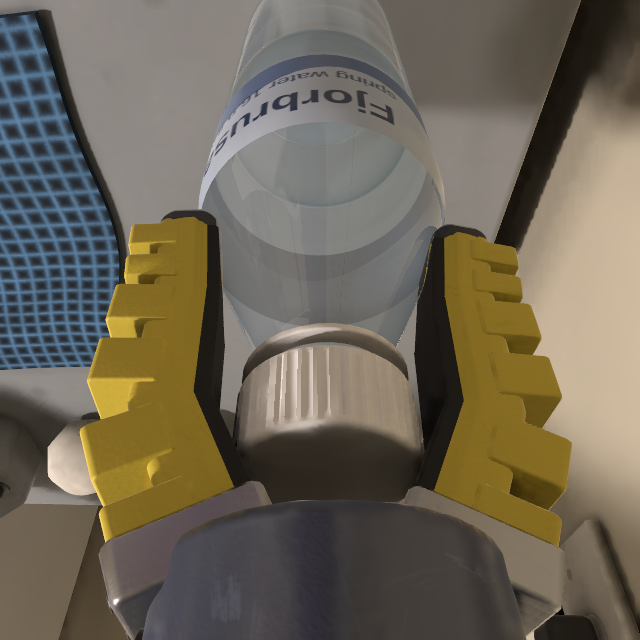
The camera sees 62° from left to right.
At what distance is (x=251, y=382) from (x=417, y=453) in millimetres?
30

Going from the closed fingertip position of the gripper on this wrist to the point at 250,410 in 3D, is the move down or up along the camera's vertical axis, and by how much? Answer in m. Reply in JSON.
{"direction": "down", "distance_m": 0.021}

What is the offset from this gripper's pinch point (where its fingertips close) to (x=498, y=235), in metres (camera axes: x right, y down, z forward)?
(0.151, -0.066, 0.332)

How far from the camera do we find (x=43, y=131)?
287mm

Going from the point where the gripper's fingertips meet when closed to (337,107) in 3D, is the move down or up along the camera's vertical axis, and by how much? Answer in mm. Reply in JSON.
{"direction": "up", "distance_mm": 41}

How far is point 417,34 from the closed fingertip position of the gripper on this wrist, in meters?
0.194

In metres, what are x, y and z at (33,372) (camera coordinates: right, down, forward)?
(-0.238, 0.044, 0.442)

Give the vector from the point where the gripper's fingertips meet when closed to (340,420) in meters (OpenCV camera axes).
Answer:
(0.002, 0.022, -0.043)

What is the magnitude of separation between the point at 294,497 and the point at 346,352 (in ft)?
0.092

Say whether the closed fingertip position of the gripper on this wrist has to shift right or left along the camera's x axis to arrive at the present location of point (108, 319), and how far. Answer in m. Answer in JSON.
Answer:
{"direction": "left", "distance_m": 0.039}

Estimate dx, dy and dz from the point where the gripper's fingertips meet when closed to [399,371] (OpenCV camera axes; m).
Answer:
(0.013, 0.016, -0.028)

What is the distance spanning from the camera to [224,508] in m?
0.071

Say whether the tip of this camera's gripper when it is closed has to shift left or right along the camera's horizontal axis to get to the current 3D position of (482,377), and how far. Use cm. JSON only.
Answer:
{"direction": "right", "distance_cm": 2.8}

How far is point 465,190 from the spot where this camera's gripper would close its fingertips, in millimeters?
226

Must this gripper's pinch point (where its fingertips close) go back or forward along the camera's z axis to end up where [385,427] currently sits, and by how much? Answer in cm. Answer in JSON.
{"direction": "back", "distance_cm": 4.1}

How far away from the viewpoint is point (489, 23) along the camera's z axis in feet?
0.833

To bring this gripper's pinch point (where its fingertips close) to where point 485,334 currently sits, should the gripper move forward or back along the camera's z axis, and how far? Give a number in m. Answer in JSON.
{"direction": "back", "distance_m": 0.021}

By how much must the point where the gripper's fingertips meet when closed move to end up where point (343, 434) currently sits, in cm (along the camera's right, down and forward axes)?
(0.3, 2.4, -4.2)

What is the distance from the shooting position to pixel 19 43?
10.02 inches

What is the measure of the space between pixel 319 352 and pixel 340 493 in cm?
2.6
